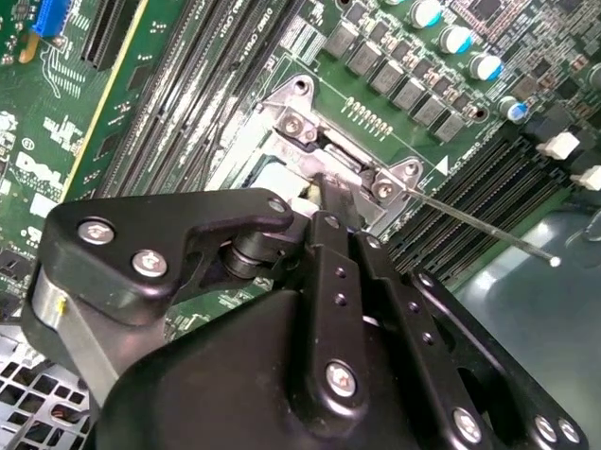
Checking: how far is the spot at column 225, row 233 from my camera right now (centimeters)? 10.0 centimeters
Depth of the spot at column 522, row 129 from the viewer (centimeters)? 13.5 centimeters
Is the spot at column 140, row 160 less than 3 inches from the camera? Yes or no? no
